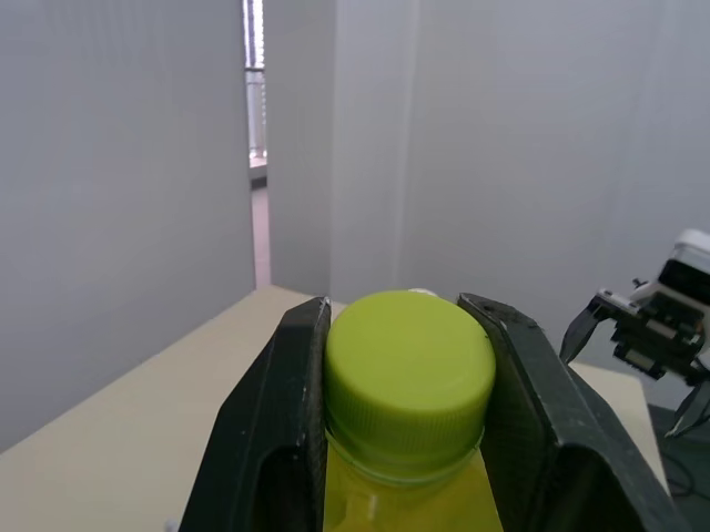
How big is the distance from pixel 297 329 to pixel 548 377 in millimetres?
41

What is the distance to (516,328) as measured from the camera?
0.075 metres

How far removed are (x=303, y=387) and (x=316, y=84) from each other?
36.97 inches

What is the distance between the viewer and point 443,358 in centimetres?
7.5

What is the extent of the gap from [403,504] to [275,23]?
100.0cm

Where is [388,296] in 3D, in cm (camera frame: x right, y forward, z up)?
(0.7, 9.0, -0.6)

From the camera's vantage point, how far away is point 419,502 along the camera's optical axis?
8.1cm

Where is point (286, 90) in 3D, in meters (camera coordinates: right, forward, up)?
(-0.151, 0.936, 0.388)

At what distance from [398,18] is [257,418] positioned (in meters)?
1.121

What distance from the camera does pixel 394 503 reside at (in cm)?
8.1

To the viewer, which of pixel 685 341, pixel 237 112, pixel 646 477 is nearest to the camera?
pixel 646 477

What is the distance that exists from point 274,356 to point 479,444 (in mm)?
41

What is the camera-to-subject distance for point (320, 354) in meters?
0.076

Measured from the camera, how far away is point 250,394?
0.064 metres

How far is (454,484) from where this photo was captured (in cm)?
8.3

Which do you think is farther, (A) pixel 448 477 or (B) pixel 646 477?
(A) pixel 448 477

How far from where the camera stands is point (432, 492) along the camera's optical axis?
0.261ft

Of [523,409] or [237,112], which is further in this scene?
[237,112]

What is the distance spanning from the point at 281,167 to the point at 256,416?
0.988m

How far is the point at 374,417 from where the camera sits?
0.227 ft

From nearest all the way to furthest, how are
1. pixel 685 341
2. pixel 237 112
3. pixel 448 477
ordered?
pixel 448 477, pixel 685 341, pixel 237 112

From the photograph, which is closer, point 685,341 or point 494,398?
point 494,398

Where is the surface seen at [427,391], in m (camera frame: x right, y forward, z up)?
(0.011, 0.069, -0.020)
